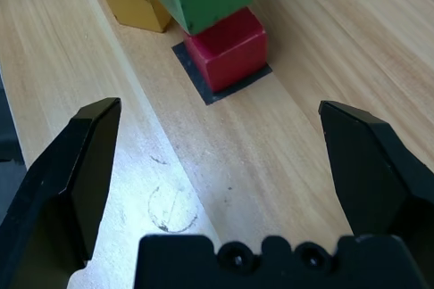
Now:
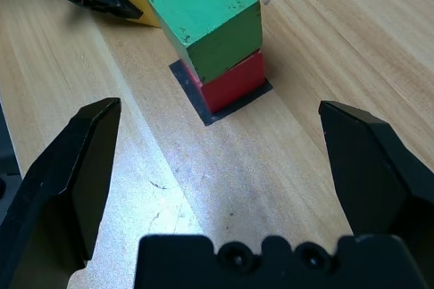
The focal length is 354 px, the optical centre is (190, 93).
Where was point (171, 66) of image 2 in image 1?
[173, 48]
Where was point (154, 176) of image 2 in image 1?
[155, 151]
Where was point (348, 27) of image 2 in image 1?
[345, 16]
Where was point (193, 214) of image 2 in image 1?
[192, 188]
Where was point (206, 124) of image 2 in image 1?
[207, 103]
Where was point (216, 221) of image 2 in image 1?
[215, 195]
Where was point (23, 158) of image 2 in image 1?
[23, 132]
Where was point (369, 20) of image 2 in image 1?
[365, 11]
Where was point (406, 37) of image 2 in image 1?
[400, 27]
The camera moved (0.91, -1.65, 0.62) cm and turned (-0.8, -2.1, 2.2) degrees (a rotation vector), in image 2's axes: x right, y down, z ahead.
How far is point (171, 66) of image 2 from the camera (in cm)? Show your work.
Same point in image 1: (173, 48)
Lens distortion: small
With the camera's turn undone = (173, 48) rotated by (0.8, 2.1, -2.2) degrees = (184, 43)
Parallax in y = 43 - 66 = -23 px
Pixels from centre = 43 - 93 = -50 px
Depth = (focal length · move down - pixels from centre · move ahead) / parallax = (354 · (-1.65) - (-50) · 0.62) / (-23) = (-584.1 - (-31)) / (-23) = -553.1 / (-23) = 24.0 cm
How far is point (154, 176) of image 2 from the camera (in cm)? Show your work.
Same point in image 1: (155, 151)
Lens distortion: small
With the camera's turn undone = (155, 151) rotated by (0.8, 2.1, -2.2) degrees = (170, 147)
Parallax in y = 147 - 176 = -29 px
Pixels from centre = 147 - 93 = 54 px
Depth = (focal length · move down - pixels from centre · move ahead) / parallax = (354 · (-1.65) - 54 · 0.62) / (-29) = (-584.1 - 33.48) / (-29) = -617.58 / (-29) = 21.3 cm
